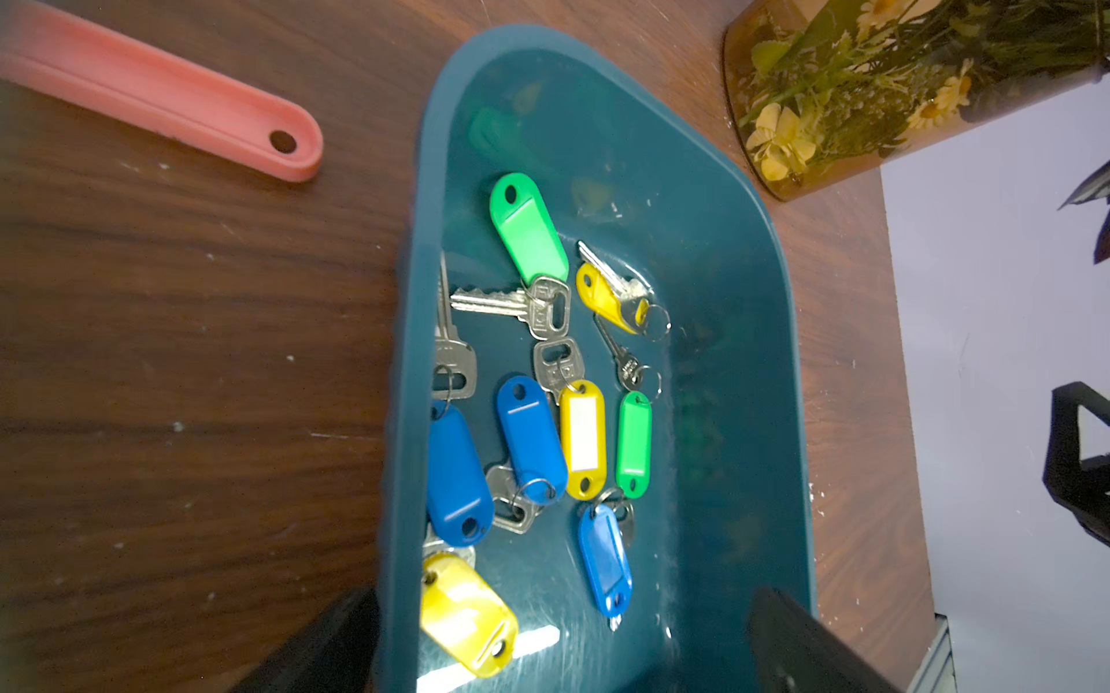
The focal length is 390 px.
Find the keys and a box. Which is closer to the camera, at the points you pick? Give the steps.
Keys: pixel (541, 432), depth ≈ 15.6 cm
Box: pixel (709, 270), depth ≈ 18.8 cm
Depths: 15.6 < 18.8
Closer: keys
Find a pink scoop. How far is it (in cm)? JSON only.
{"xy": [162, 90], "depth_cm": 10.0}
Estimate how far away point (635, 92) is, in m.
0.123
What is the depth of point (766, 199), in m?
0.331
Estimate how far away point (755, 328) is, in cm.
17.9
